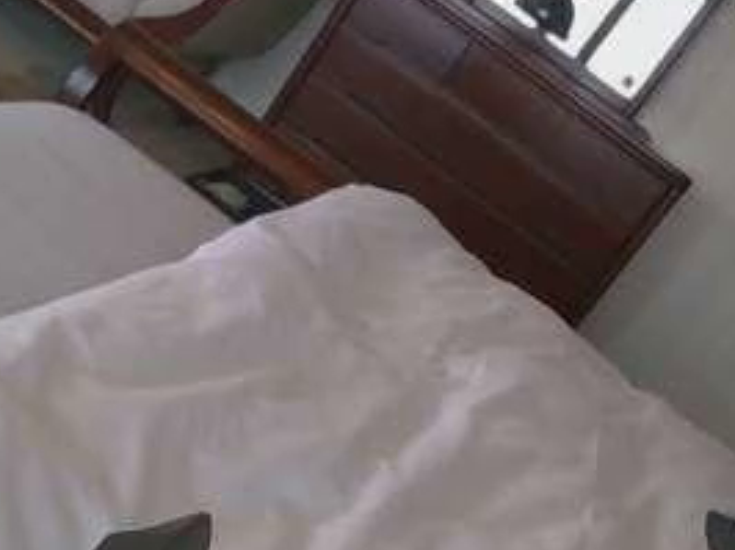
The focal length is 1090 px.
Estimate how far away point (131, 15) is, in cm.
307.4
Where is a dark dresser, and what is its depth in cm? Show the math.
Location: (413, 92)
Edges: (322, 32), (642, 240)
Span in the image = √((642 − 322)² + (240 − 32)²) = 382 px
Actual span ≈ 113.5 cm
Distance from the camera = focal length × actual span / span in the image = 1090 × 113.5 / 382 = 323.9 cm
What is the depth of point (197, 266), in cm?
100.2
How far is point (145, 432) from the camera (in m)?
0.710
